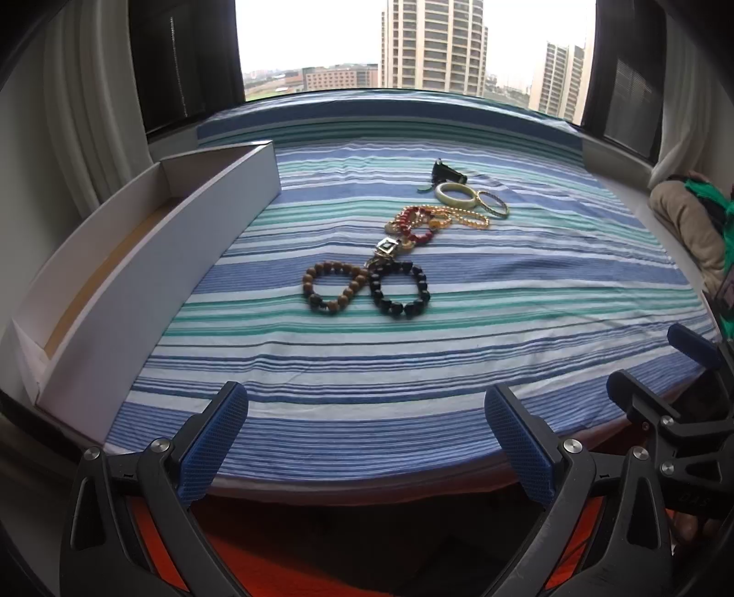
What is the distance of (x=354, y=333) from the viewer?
26.1 centimetres

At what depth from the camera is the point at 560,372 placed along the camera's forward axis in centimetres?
22.3

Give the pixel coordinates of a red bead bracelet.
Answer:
(415, 223)

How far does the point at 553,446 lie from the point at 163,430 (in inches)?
10.99

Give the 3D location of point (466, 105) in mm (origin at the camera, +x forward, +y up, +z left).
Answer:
(598, 546, -282)

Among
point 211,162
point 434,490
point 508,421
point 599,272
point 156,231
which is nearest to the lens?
point 508,421

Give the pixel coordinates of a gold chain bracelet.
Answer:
[466, 216]

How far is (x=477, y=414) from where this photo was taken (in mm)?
205

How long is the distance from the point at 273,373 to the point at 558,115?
1.215 meters

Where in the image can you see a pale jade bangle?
[453, 193]

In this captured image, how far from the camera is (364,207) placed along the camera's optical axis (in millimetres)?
408

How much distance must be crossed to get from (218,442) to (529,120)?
96.3 centimetres

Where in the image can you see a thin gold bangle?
[493,202]

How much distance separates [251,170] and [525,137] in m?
0.768

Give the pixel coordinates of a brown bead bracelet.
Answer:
(331, 287)

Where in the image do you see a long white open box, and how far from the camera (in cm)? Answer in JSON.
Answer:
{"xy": [152, 276], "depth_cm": 23.7}

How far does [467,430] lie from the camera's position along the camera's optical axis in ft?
0.646

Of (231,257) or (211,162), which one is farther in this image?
(211,162)

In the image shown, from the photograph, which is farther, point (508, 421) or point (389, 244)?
point (389, 244)

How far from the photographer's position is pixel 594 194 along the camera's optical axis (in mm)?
521

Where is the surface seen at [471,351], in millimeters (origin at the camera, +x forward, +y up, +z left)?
(245, -43, -99)

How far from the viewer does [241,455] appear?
18.4 centimetres

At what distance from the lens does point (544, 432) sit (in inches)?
2.68
